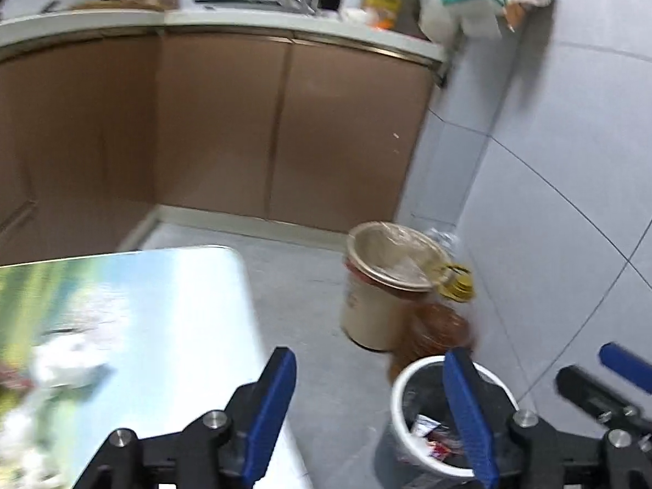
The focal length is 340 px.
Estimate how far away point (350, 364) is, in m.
0.887
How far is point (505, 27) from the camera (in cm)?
61.5
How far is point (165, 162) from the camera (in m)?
1.009
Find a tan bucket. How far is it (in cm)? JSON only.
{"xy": [391, 263], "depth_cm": 94.8}
